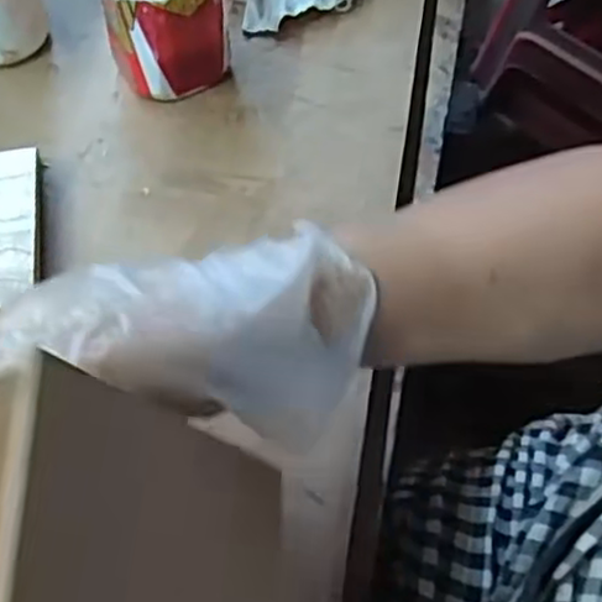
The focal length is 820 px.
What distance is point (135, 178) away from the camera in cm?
45.0

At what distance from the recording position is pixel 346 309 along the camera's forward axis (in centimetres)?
28.2

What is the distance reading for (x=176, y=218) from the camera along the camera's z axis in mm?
436

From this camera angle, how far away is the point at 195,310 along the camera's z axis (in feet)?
0.832

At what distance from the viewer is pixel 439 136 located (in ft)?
1.612

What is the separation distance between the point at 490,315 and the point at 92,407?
164 mm

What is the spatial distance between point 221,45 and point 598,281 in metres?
0.264

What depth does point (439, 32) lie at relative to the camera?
0.536 m

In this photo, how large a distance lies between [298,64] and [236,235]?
0.137 metres

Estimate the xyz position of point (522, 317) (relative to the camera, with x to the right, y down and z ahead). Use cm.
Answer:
(8.1, 0.4, 32.6)

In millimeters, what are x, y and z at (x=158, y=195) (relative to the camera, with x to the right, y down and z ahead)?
(-79, -59, 445)

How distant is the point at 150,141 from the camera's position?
1.533ft

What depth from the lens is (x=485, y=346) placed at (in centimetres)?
33.5

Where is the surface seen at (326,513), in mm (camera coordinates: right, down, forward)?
(9, 85, 356)

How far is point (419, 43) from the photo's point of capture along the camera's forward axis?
521mm

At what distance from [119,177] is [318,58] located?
15.1 cm

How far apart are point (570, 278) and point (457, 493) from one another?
169 millimetres

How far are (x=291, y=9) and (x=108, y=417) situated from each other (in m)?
0.368
